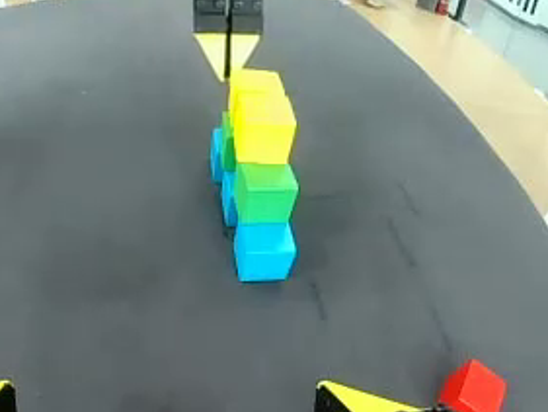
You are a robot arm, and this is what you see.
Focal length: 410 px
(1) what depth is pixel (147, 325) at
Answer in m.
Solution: 0.22 m
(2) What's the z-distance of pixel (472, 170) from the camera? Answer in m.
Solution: 0.40 m
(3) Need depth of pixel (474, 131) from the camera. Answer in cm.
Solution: 47 cm
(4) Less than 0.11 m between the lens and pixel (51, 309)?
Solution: No
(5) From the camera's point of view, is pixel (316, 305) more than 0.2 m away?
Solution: Yes
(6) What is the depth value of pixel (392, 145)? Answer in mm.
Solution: 398 mm
